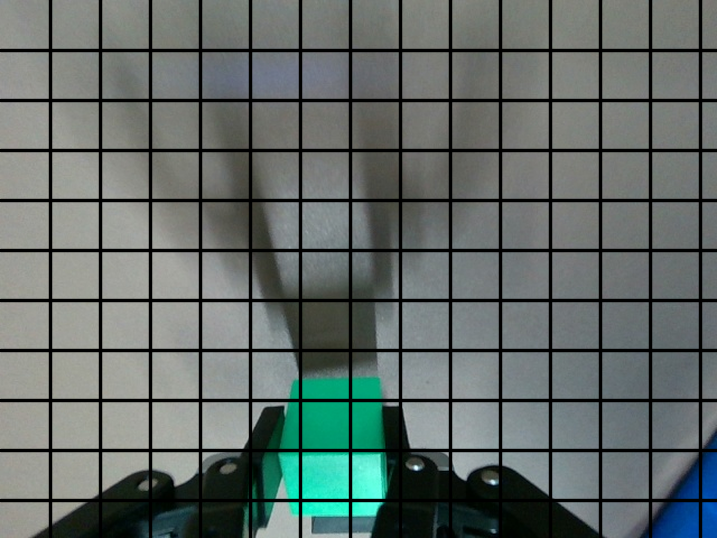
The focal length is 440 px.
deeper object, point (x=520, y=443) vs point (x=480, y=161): Point (x=520, y=443).
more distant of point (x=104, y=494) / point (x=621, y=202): Point (x=621, y=202).
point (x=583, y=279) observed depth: 7.1 inches.
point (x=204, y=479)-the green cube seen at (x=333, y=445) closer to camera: Point (x=204, y=479).
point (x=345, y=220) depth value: 6.1 inches.
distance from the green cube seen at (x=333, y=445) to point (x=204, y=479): 1.7 inches.
